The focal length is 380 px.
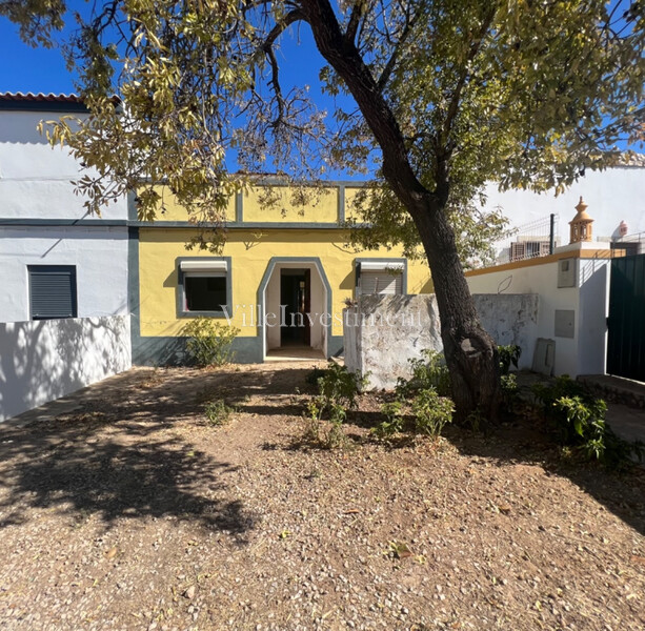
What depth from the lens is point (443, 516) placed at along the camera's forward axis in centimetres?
264

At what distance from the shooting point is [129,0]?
2.66 m

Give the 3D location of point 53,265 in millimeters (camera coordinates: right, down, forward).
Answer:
(-6272, -1164, 8906)

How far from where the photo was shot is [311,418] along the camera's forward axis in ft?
13.8

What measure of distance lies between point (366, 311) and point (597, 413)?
3117 mm

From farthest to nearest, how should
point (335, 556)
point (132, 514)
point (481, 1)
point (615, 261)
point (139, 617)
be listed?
1. point (615, 261)
2. point (481, 1)
3. point (132, 514)
4. point (335, 556)
5. point (139, 617)

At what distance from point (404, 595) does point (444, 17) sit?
540 centimetres

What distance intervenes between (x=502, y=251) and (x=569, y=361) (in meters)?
6.33

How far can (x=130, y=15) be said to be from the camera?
287cm

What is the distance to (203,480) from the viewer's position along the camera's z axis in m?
3.22

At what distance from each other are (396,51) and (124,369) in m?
8.00

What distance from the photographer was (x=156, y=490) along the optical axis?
3.05 metres

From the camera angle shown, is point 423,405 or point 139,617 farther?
point 423,405

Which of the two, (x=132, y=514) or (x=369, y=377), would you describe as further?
(x=369, y=377)

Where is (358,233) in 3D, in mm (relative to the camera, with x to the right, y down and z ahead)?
(615, -1402, 6578)

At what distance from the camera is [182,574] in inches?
84.5

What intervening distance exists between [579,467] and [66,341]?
7.26 m

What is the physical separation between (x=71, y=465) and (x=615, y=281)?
6.82 m

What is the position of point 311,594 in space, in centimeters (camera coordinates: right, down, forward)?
(-6, 147, 201)

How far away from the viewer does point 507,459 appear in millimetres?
3469

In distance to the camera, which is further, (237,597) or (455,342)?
(455,342)

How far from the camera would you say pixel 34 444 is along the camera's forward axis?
4145mm

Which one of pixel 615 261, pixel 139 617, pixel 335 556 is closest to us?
pixel 139 617
